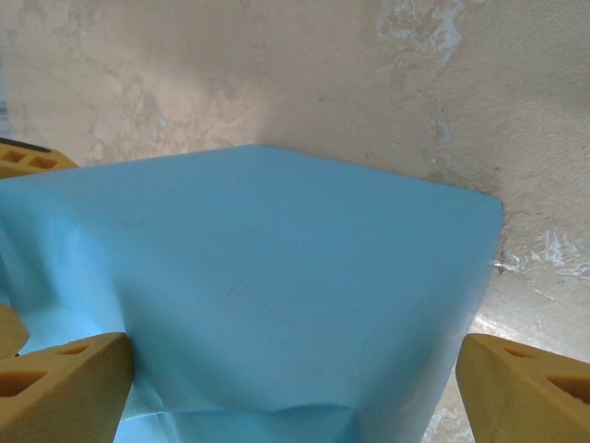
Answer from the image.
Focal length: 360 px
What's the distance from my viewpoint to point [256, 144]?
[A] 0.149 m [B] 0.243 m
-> [B]
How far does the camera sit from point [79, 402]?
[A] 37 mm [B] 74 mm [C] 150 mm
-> [B]
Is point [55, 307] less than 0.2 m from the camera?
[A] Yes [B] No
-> [A]
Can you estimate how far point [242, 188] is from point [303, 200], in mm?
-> 26 mm
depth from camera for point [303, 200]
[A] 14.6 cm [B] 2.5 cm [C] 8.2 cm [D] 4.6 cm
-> [A]
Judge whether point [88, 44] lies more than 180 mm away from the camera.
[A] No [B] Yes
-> [B]
